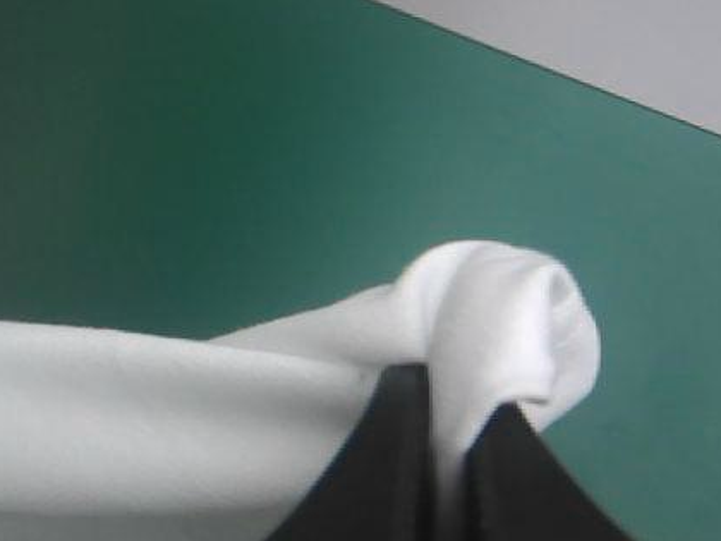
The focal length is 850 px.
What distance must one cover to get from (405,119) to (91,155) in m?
0.199

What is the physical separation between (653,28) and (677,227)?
167 millimetres

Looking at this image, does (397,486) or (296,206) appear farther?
(296,206)

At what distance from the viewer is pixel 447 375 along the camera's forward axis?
0.115 m

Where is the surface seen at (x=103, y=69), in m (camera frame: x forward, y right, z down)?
(0.563, -0.167, -0.132)

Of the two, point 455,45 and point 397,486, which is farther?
point 455,45

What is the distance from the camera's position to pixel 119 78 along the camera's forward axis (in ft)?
1.841

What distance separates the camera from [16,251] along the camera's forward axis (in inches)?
19.43

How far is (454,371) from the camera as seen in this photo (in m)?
0.115

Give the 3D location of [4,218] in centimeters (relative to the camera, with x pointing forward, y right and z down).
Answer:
(50.3, -20.2, -3.0)

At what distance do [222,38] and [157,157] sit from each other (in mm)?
109

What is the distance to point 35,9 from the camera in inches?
22.99

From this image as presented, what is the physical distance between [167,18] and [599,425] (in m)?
0.392

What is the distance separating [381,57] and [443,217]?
13.8 centimetres

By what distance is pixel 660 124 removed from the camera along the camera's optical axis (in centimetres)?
58.3

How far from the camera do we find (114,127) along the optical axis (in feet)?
1.775

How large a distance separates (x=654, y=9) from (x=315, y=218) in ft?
1.005

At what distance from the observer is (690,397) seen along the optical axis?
0.482 meters

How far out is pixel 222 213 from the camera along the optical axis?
517 millimetres

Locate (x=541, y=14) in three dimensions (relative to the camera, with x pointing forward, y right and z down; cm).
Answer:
(61.8, 13.6, -19.2)
